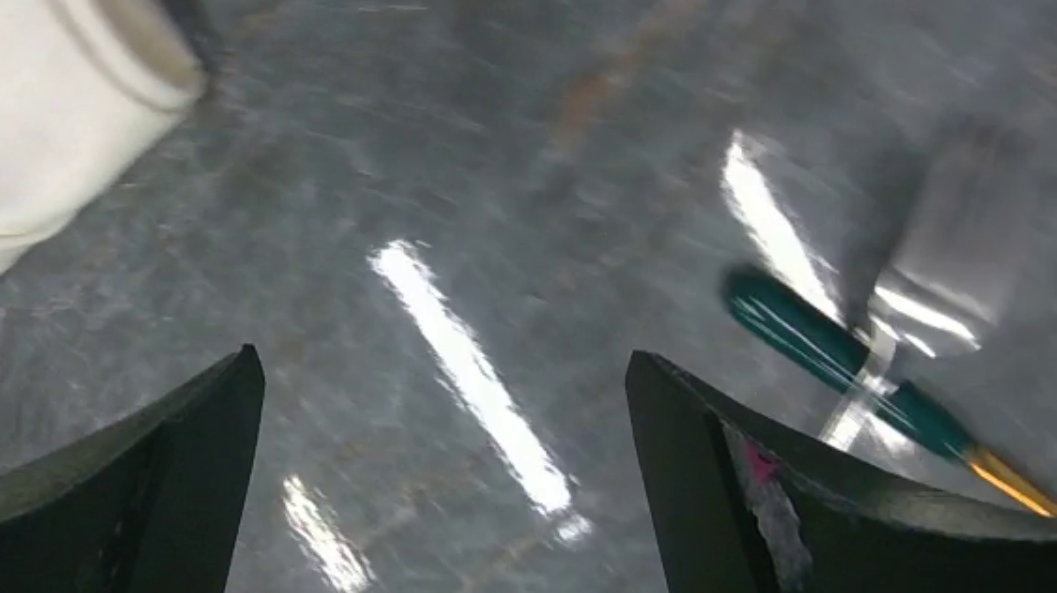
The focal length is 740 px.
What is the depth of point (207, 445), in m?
0.114
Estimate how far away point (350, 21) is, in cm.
23.2
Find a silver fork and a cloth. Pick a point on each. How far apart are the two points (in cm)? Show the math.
Silver fork: at (941, 291), depth ~ 21.1 cm
Cloth: at (29, 66), depth ~ 22.8 cm
Gap in the image plane ~ 28.4 cm
Depth gap = 22.8 - 21.1 = 1.7 cm
Distance = sqrt(gap in the image plane**2 + depth gap**2) = sqrt(28.4**2 + 1.7**2) = 28.5 cm
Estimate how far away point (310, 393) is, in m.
0.270
